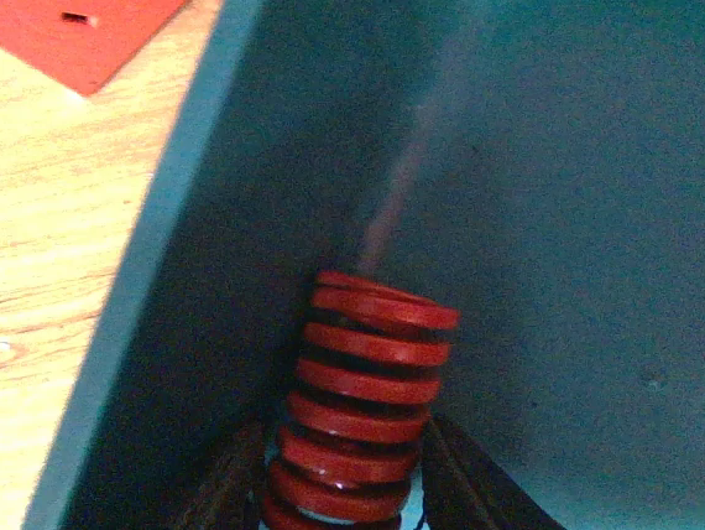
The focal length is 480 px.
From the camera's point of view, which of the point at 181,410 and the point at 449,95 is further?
the point at 449,95

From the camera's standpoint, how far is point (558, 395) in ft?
0.340

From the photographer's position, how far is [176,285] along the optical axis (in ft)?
0.198

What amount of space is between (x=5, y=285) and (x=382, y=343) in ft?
0.403

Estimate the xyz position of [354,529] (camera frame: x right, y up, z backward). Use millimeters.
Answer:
(0, -47, -84)

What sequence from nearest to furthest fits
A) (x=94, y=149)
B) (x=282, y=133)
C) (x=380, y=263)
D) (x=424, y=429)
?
1. (x=282, y=133)
2. (x=424, y=429)
3. (x=380, y=263)
4. (x=94, y=149)

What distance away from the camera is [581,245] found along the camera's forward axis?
10.5cm

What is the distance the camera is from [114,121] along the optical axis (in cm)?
13.7

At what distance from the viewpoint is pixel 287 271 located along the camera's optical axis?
0.088 metres

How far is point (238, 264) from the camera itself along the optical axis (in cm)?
7.2

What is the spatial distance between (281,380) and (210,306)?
39 mm

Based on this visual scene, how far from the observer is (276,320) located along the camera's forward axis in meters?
0.091

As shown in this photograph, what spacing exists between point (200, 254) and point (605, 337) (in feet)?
0.281

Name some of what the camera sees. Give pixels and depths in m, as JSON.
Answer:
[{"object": "teal bin", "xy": [158, 304], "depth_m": 0.059}]

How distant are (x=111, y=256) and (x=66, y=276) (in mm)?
16

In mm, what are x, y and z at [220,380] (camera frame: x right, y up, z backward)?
(-22, -19, -79)

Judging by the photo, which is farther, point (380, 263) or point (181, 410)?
point (380, 263)

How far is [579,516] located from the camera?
0.101 metres
